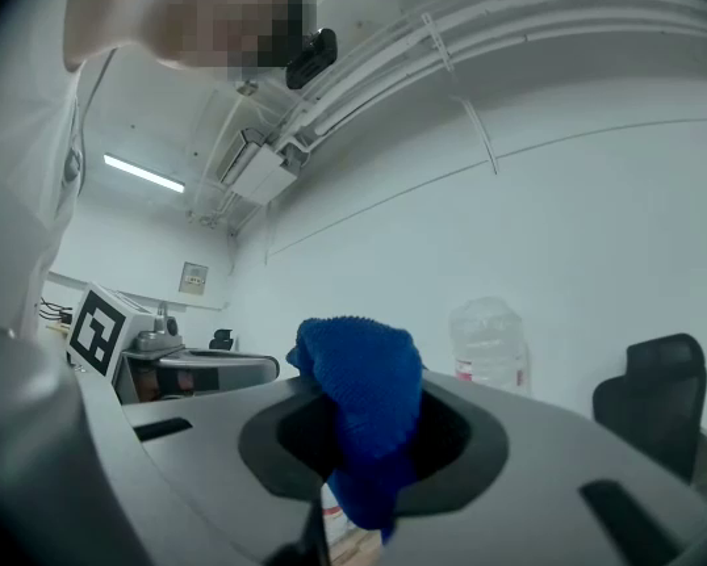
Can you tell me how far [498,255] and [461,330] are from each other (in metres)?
0.42

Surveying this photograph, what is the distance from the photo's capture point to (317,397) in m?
0.07

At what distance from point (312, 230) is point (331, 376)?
1782 millimetres

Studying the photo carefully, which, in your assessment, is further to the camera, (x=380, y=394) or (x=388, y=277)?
(x=388, y=277)

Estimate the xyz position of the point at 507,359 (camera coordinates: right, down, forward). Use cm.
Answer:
(45.5, 23.7, 47.5)

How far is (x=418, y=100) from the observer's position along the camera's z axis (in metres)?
1.15

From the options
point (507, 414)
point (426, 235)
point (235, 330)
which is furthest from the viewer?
point (235, 330)

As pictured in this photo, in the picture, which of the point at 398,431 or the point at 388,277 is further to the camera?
the point at 388,277

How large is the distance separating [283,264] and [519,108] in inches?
89.96

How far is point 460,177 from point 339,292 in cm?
102.5

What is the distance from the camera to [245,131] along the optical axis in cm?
143.0

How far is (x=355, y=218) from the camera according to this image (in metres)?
1.38

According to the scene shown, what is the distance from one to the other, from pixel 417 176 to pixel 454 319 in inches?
35.83

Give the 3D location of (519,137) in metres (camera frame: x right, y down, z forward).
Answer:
(0.840, -0.754, 0.663)

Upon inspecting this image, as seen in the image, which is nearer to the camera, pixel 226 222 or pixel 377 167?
pixel 377 167

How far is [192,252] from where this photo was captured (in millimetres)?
3007

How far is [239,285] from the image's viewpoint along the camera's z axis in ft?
9.77

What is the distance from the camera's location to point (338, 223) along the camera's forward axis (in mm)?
1498

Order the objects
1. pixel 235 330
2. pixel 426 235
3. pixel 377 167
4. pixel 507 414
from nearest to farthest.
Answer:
pixel 507 414, pixel 426 235, pixel 377 167, pixel 235 330

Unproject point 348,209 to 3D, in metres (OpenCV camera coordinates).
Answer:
(-0.041, -0.555, 1.447)

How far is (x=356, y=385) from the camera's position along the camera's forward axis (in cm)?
7.1

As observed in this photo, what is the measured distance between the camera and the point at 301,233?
1.87 metres

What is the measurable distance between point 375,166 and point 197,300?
3573mm
